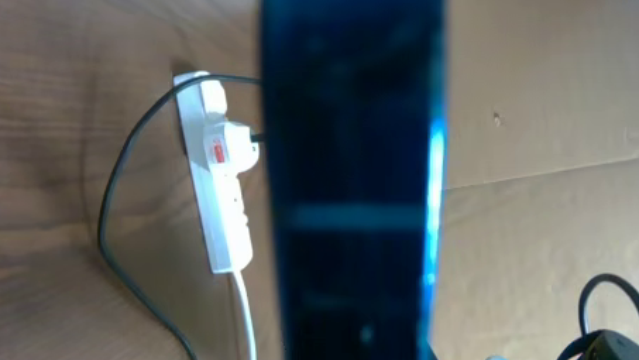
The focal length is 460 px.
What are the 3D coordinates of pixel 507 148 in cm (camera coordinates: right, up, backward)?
(34.8, 5.7, -81.2)

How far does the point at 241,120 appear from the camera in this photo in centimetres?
63.8

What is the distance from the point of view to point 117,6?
0.410m

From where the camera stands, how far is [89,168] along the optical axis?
34.9cm

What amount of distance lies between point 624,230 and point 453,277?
32.1 cm

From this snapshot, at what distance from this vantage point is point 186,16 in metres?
0.527

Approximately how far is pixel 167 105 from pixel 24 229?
19.9cm

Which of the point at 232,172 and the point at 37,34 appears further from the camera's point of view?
the point at 232,172

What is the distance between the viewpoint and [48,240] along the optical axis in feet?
1.000

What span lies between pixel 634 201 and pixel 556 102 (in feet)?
0.739

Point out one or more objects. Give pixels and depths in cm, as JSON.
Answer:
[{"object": "brown cardboard sheet", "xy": [597, 92], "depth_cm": 75.6}, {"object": "phone", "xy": [349, 178], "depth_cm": 4.7}]

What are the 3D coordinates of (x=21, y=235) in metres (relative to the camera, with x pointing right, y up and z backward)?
(-0.172, -0.032, -0.289)

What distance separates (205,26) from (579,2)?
24.82 inches

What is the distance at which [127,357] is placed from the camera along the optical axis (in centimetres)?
35.3

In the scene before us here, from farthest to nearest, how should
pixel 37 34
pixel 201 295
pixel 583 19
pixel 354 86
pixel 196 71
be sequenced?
pixel 583 19 > pixel 196 71 > pixel 201 295 > pixel 37 34 > pixel 354 86

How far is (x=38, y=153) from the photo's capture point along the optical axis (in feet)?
1.013

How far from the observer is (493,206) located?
0.830m

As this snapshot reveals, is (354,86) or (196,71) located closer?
(354,86)
